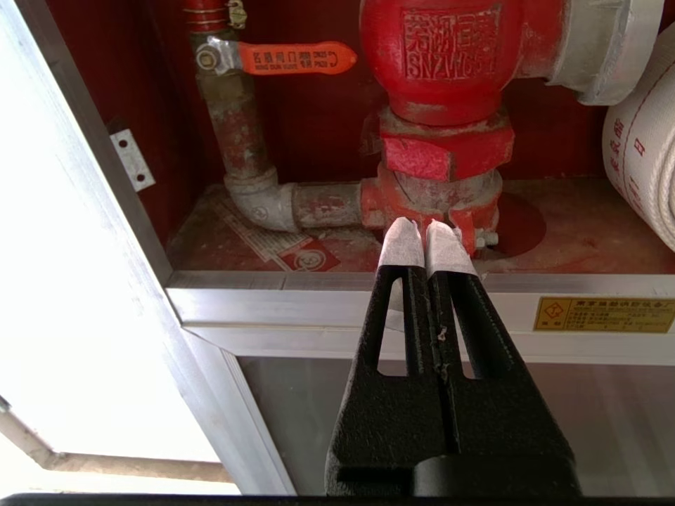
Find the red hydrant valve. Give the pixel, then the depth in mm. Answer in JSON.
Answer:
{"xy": [451, 64], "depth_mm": 246}

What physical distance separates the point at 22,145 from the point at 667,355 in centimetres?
68.1

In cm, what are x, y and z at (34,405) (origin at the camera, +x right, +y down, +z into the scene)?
(-61.2, 31.0, 98.3)

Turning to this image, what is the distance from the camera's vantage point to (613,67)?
0.24 meters

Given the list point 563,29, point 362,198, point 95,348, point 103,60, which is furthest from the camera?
point 95,348

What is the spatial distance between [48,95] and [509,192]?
0.34 m

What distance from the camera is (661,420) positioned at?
0.36 metres

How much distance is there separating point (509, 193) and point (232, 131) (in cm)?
24.1

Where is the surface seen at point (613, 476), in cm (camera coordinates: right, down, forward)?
(28.2, 22.9, 43.2)

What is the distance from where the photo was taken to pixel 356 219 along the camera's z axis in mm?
368

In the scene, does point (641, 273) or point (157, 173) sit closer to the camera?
point (641, 273)

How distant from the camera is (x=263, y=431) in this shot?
0.46m

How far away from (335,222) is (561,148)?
214mm

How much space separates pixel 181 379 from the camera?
0.42 m

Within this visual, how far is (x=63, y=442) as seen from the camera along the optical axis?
3.573ft

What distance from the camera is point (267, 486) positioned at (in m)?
0.55

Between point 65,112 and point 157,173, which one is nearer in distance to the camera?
point 65,112

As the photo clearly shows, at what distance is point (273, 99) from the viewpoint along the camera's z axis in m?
0.42
